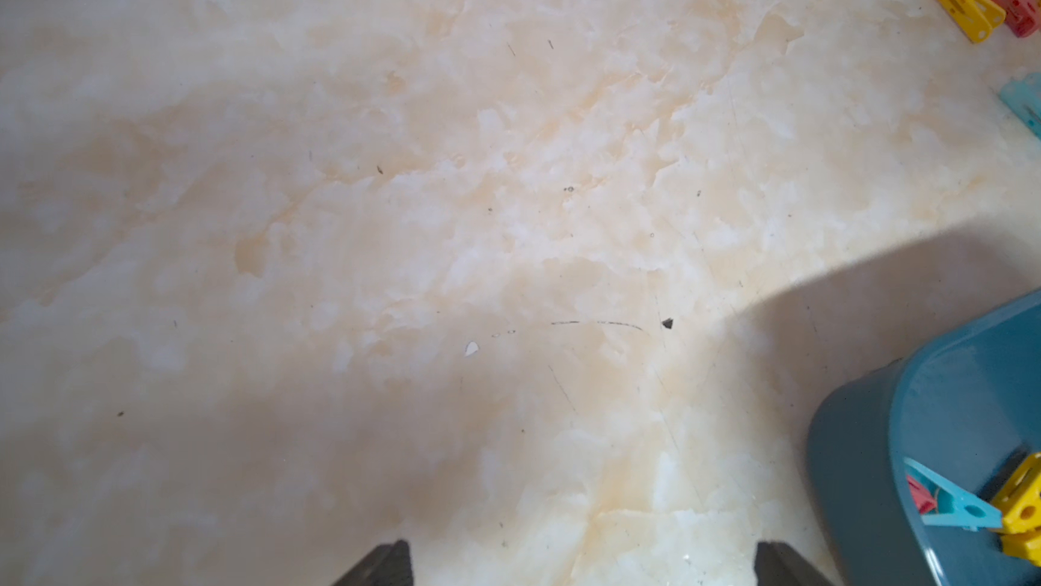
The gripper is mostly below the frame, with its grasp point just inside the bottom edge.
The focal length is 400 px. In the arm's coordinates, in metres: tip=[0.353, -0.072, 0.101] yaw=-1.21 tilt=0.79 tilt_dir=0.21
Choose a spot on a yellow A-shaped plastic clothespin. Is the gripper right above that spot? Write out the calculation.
Yellow A-shaped plastic clothespin: at (1028, 511)
Spot straight below the gripper: (544, 521)
Offset right in the picture ≈ 0.248 m
Offset up in the picture ≈ 0.000 m
Picture right, in the arm's axes = (cos(yaw), sin(yaw)) = (cos(-1.21), sin(-1.21)) = (0.353, -0.936)
Picture up, in the arm's axes = (-sin(yaw), cos(yaw)) = (0.936, 0.353)
Move = offset right × picture right + offset up × picture up = 0.248 × (0.353, -0.936) + 0.000 × (0.936, 0.353) = (0.088, -0.232) m
Target = tip + move = (0.353, -0.072) + (0.088, -0.232) = (0.441, -0.304) m
Length of the move = √(0.088² + (-0.232)²) = 0.248 m
Lined up (within 0.02 m)? 0.248 ≥ 0.02, so no
